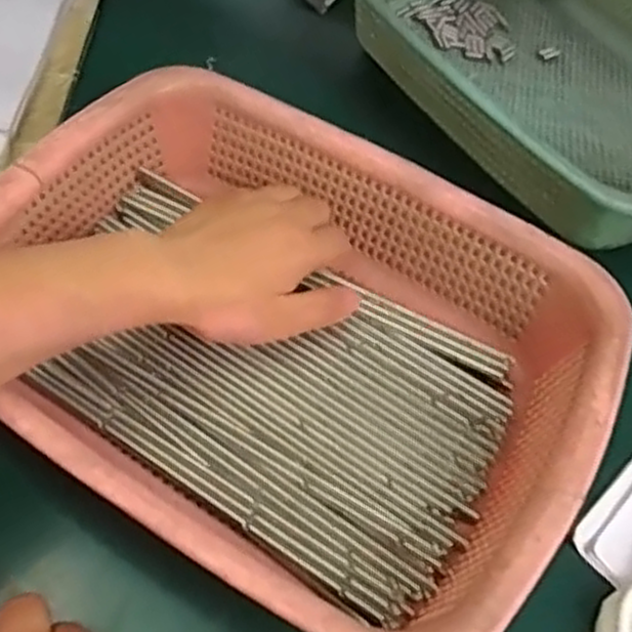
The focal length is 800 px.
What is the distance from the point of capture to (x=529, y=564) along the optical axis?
0.315 m

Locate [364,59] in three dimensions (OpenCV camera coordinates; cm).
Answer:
(3.6, -19.4, 59.3)

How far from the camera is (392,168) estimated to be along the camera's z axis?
0.423m

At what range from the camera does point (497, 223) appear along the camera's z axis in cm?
41.0

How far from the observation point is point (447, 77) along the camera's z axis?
47.4cm

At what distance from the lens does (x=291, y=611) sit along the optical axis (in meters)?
0.299

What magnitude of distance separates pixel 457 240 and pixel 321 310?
0.266 ft

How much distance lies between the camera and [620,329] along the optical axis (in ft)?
1.231

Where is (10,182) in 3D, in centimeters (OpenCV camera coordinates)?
(-15.3, -6.7, 38.9)

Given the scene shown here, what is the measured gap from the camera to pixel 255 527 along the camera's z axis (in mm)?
365

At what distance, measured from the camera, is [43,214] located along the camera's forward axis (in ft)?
1.350

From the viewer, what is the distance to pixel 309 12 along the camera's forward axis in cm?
60.1

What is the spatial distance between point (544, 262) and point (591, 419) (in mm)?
88

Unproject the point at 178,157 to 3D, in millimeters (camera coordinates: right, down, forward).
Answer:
(-82, -96, 468)

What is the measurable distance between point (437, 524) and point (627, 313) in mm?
130
